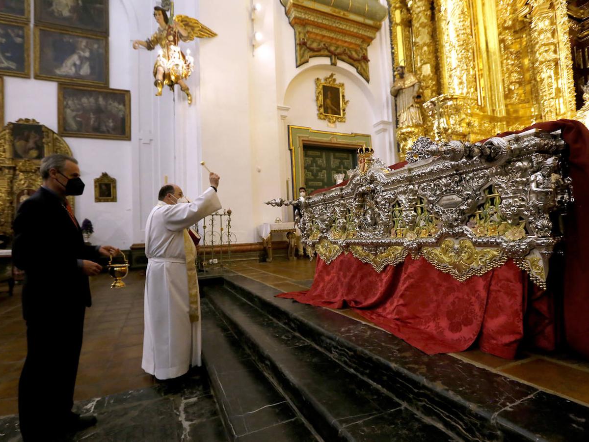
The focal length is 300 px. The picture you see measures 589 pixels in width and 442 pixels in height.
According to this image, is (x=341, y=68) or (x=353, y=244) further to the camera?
(x=341, y=68)

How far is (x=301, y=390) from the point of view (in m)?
1.45

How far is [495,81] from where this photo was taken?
19.0 ft

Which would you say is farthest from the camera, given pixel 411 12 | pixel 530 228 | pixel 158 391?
pixel 411 12

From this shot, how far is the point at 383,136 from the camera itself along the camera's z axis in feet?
28.6

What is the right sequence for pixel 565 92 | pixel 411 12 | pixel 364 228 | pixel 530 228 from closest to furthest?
pixel 530 228
pixel 364 228
pixel 565 92
pixel 411 12

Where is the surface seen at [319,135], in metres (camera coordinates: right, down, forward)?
(0.67, -2.29, 8.10)

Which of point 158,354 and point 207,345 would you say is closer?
point 158,354

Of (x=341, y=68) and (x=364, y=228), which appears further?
(x=341, y=68)

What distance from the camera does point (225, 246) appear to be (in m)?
6.31

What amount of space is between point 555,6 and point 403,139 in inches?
141

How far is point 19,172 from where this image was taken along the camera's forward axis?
837cm

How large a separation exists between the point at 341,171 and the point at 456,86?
3.48 meters

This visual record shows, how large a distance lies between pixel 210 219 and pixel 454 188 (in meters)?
5.34

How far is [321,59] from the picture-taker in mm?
8059

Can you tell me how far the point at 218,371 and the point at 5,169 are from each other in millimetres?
10088

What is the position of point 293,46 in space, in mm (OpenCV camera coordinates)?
(-30, -4493, 7732)

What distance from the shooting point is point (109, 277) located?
7.45 meters

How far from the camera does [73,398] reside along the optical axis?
193 cm

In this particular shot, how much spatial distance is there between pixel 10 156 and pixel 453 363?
37.5 feet

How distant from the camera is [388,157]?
28.4 ft

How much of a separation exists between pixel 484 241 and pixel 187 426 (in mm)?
1854

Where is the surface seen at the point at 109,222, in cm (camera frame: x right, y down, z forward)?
(-574, 5, 914)
